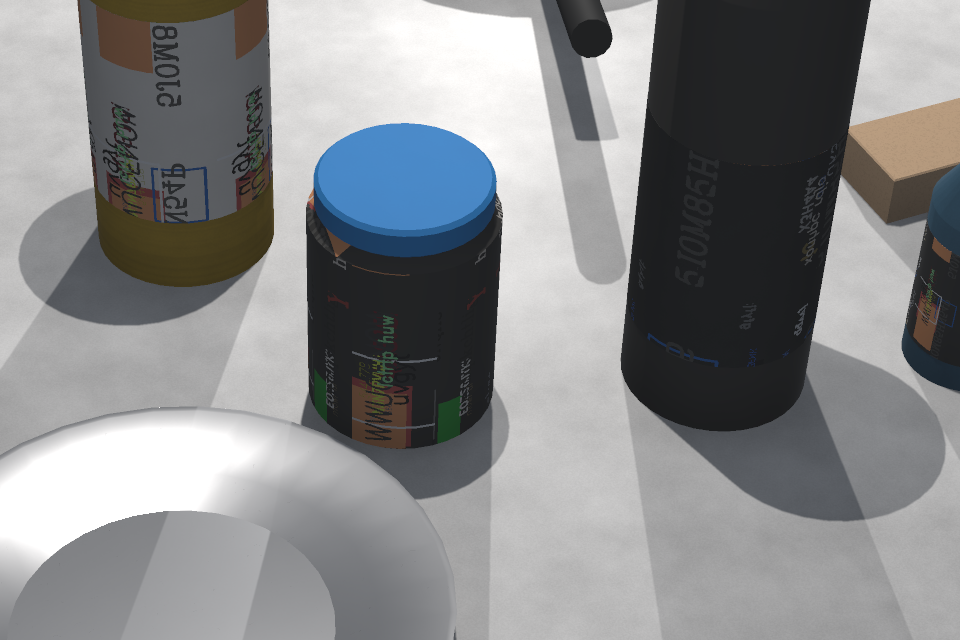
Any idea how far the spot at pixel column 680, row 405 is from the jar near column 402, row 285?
16.0 centimetres
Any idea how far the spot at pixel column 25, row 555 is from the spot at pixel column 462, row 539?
18.9 centimetres
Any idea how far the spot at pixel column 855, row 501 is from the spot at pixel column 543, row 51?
37.1 centimetres
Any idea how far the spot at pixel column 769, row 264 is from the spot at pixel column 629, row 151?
23.8 centimetres
